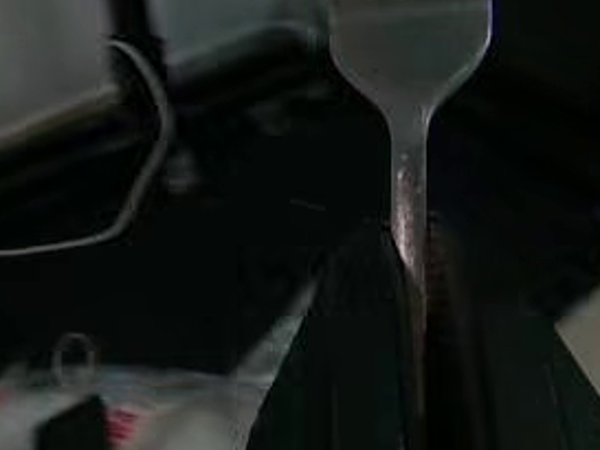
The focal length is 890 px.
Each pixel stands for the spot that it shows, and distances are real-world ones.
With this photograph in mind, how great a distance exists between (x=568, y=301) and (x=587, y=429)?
1112 millimetres

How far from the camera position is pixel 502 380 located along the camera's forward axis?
7.9cm

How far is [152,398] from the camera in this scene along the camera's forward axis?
3.049 feet

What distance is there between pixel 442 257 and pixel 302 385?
0.071ft

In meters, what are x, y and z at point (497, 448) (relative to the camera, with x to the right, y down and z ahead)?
(0.016, 0.018, 0.074)

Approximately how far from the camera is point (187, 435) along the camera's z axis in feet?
2.542

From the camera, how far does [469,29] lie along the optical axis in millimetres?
117

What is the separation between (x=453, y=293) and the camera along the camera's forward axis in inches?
3.43

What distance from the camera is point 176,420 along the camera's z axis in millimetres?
831

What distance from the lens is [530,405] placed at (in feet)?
0.252

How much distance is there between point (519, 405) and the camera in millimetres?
77

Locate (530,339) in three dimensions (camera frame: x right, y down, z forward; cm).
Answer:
(2.1, 1.0, 8.2)

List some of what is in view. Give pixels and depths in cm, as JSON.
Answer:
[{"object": "fork", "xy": [412, 27], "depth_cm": 11.9}]
